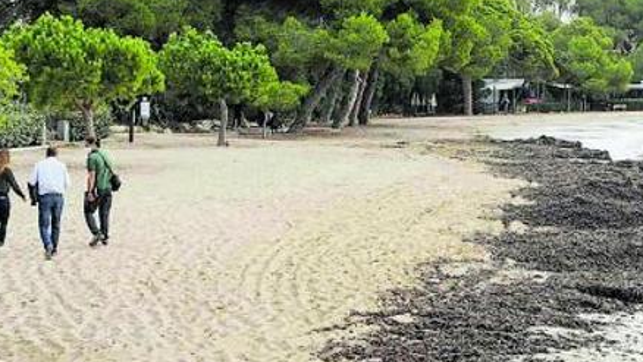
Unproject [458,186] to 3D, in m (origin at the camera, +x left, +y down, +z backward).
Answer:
(-3.33, 0.14, -28.55)

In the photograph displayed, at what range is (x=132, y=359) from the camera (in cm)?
1100

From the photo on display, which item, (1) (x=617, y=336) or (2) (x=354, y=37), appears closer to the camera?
(1) (x=617, y=336)

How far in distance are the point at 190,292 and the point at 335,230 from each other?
19.4 feet

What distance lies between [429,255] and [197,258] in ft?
11.3

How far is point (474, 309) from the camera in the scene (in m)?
13.6

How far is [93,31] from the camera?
35260 mm

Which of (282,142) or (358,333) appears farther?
(282,142)

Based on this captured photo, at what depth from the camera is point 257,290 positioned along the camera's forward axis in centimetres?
1441

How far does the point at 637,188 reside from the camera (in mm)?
28312

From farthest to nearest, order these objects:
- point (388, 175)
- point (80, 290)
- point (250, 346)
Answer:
1. point (388, 175)
2. point (80, 290)
3. point (250, 346)

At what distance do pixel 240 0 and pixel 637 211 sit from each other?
125ft

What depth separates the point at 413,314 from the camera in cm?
1328

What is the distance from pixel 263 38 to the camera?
5367cm

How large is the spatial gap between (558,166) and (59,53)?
1565 centimetres

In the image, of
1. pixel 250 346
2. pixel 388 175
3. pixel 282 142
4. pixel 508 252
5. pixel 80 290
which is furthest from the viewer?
pixel 282 142

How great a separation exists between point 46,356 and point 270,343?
7.13 ft

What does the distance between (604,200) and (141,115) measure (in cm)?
3686

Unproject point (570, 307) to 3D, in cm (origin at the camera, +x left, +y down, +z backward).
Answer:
(-296, 150, -1394)

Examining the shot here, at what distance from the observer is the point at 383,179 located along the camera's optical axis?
30210 mm

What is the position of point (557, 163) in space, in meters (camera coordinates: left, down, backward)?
(-7.74, -0.58, -38.63)

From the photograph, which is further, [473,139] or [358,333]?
[473,139]

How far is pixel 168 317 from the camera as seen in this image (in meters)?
12.9
